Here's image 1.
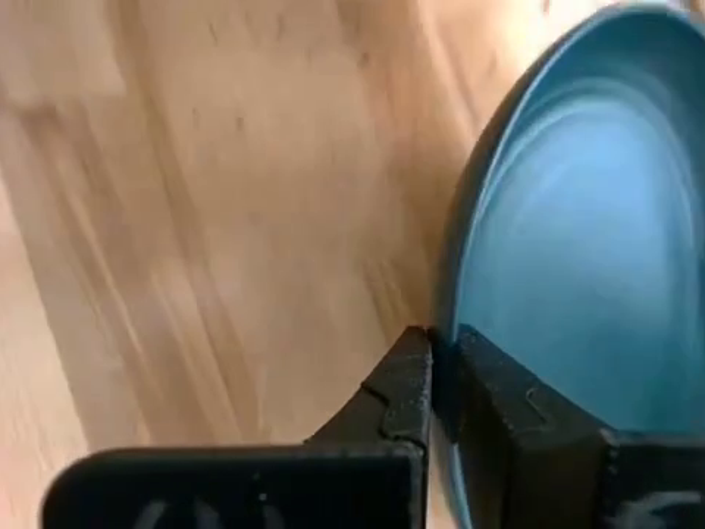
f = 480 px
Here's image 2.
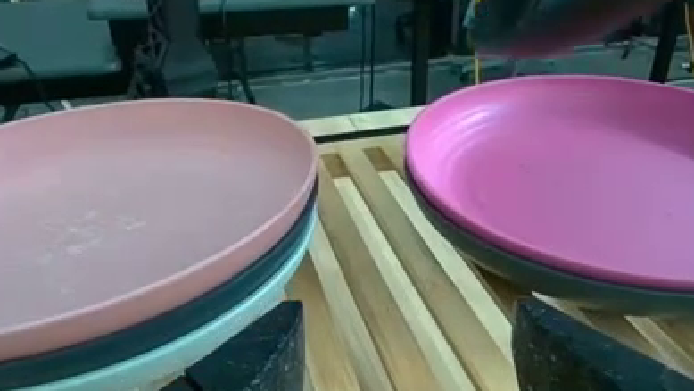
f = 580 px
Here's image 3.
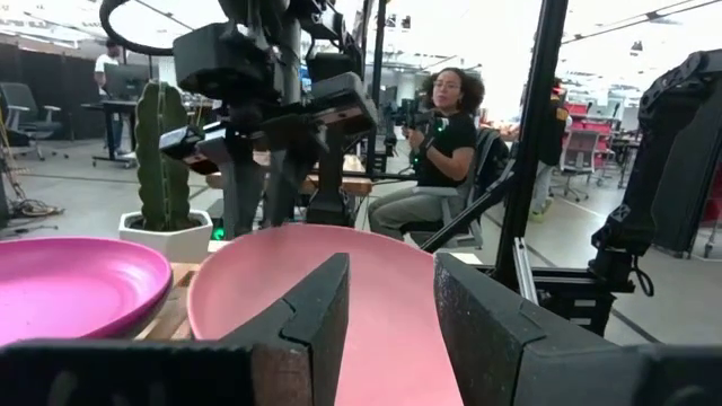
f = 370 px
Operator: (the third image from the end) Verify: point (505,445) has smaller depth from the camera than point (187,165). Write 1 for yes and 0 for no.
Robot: 1
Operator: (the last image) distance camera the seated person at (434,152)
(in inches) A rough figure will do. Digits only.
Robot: 81
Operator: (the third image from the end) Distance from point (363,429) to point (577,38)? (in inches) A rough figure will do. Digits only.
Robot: 5
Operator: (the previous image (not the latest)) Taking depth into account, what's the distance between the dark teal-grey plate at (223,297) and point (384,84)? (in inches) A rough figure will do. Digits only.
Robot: 127
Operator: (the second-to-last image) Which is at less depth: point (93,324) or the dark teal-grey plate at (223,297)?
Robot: point (93,324)
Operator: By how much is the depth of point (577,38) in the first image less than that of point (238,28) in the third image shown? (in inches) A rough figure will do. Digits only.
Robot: 5
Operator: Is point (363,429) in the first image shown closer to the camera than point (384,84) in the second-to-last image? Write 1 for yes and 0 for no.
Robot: 1
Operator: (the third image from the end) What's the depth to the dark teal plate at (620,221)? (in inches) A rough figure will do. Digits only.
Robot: 6
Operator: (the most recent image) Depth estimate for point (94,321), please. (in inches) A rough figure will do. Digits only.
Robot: 10
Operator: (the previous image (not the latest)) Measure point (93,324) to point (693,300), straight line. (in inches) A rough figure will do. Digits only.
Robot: 7
